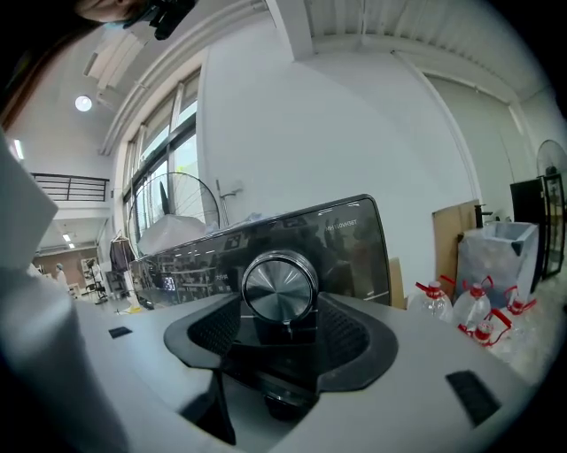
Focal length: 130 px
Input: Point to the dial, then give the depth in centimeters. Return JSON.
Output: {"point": [279, 281], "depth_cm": 9.5}
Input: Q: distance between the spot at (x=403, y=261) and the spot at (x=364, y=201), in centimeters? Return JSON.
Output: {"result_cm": 96.7}
